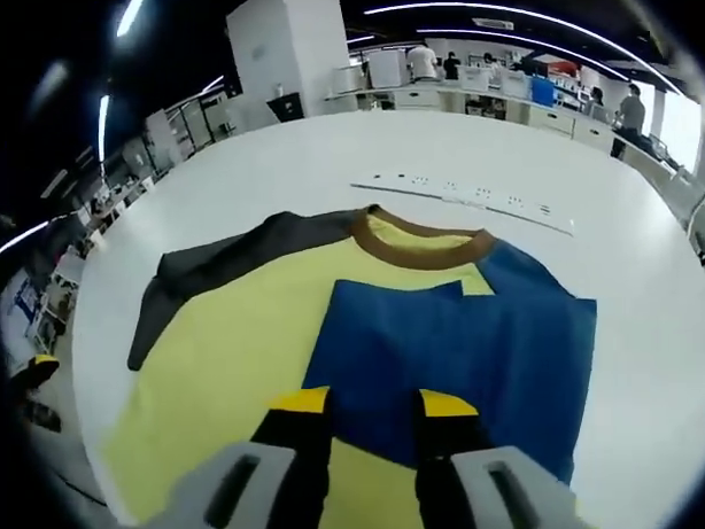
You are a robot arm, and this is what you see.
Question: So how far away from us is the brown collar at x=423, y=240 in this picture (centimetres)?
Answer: 21.4cm.

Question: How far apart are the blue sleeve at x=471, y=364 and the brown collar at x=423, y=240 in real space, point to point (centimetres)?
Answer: 12.1cm.

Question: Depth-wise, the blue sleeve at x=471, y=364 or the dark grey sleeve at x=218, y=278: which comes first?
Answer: The blue sleeve.

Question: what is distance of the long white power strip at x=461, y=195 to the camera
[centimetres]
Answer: 26.8cm.

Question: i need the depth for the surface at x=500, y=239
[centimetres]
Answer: 19.8cm.

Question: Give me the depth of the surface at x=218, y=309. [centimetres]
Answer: 20.3cm.

